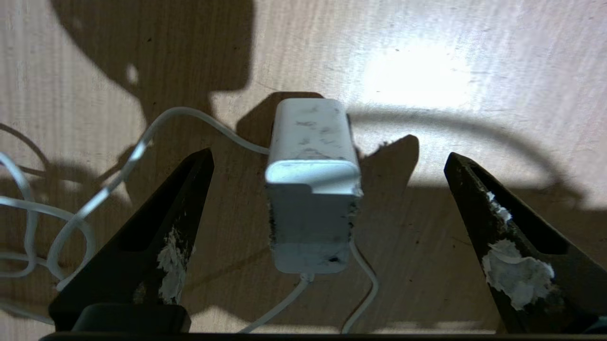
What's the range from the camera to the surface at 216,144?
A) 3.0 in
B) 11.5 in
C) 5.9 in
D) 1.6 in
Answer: C)
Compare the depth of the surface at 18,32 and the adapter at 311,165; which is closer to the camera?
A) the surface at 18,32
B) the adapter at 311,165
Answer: B)
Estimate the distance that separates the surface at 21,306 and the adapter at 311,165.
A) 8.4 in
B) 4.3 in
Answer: A)
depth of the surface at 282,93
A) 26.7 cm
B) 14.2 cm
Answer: B)
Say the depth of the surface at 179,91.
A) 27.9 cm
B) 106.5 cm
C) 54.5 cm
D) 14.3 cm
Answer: D)
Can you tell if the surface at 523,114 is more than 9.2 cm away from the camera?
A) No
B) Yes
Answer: B)
